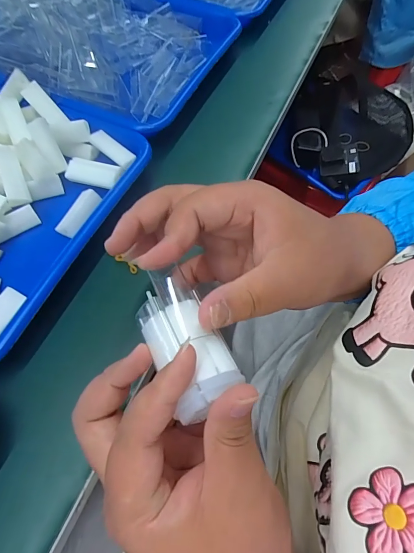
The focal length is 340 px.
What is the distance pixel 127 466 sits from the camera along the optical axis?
144mm

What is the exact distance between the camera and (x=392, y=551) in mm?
136

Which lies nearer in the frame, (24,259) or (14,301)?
(14,301)

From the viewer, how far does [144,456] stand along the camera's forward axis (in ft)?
0.476

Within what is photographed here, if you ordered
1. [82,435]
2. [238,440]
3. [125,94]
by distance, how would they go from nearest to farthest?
[238,440] → [82,435] → [125,94]

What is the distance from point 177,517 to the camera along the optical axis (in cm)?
14.9

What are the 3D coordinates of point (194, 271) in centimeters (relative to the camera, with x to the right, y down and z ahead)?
(-0.9, -0.4, 26.1)

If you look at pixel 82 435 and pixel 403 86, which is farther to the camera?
pixel 403 86

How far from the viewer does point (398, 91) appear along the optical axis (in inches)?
48.16

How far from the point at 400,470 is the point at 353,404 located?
0.115 ft

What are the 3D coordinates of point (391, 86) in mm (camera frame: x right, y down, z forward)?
(659, -677, 1209)

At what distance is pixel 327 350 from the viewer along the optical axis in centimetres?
29.4

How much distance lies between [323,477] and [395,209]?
19.3 cm

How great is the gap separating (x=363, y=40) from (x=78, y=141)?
58.07 inches

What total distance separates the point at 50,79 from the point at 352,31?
4.627ft

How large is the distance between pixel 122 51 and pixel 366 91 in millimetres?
642

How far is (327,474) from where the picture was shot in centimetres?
20.8

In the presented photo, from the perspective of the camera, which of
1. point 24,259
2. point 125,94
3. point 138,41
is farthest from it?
point 138,41

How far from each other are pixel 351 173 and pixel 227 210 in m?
0.559

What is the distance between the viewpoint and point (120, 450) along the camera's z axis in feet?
0.479

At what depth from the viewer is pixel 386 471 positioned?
152 millimetres

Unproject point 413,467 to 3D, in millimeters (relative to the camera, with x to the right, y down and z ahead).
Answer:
(91, 84, 149)

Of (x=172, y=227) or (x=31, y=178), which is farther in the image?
(x=31, y=178)
